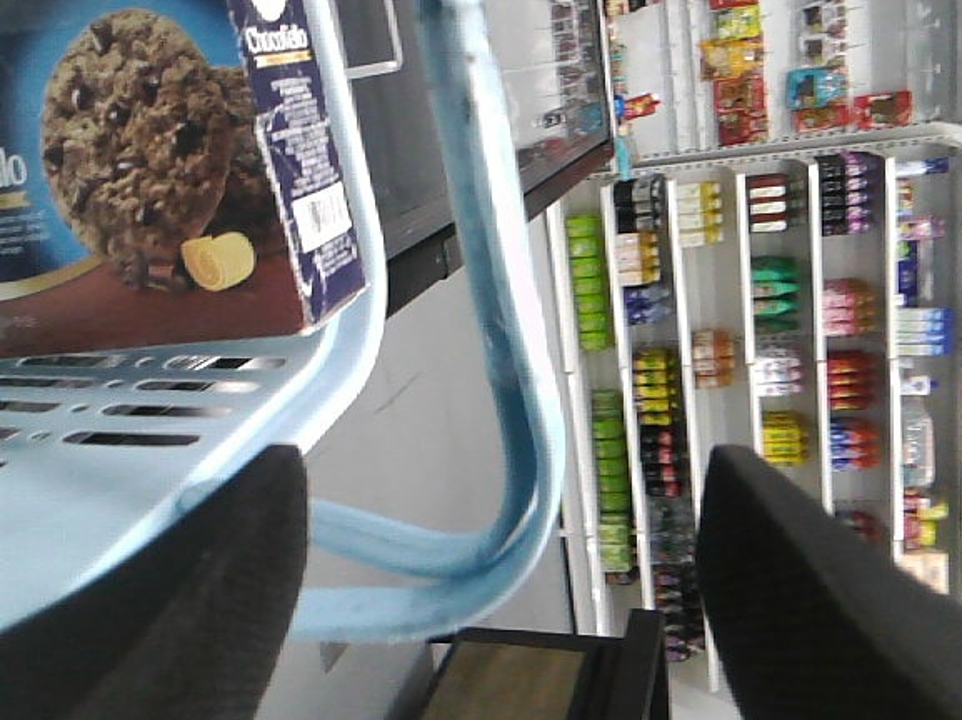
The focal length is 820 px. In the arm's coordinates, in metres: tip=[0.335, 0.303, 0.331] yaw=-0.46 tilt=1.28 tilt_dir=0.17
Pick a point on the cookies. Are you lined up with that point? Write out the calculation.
Cookies: pixel (167, 145)
Going straight down, the gripper lands: left of the image
Offset right in the image ≈ 0.065 m
Offset up in the image ≈ 0.099 m
Image right, in the arm's axes = (cos(yaw), sin(yaw)) = (cos(-0.46), sin(-0.46)) = (0.896, -0.444)
Image up, in the arm's axes = (-sin(yaw), cos(yaw)) = (0.444, 0.896)
Move = offset right × image right + offset up × image up = 0.065 × (0.896, -0.444) + 0.099 × (0.444, 0.896) = (0.102, 0.060) m
Target = tip + move = (0.335, 0.303) + (0.102, 0.060) = (0.437, 0.363) m
Length of the move = √(0.102² + 0.060²) = 0.118 m
Lined up (within 0.02 m)? 0.118 ≥ 0.02, so no
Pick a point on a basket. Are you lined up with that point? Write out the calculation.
Basket: pixel (135, 412)
Going straight down, the gripper lands: left of the image
Offset right in the image ≈ 0.108 m
Offset up in the image ≈ 0.026 m
Image right, in the arm's axes = (cos(yaw), sin(yaw)) = (cos(-0.46), sin(-0.46)) = (0.896, -0.444)
Image up, in the arm's axes = (-sin(yaw), cos(yaw)) = (0.444, 0.896)
Move = offset right × image right + offset up × image up = 0.108 × (0.896, -0.444) + 0.026 × (0.444, 0.896) = (0.108, -0.025) m
Target = tip + move = (0.335, 0.303) + (0.108, -0.025) = (0.443, 0.278) m
Length of the move = √(0.108² + (-0.025)²) = 0.111 m
Lined up (within 0.02 m)? 0.111 ≥ 0.02, so no
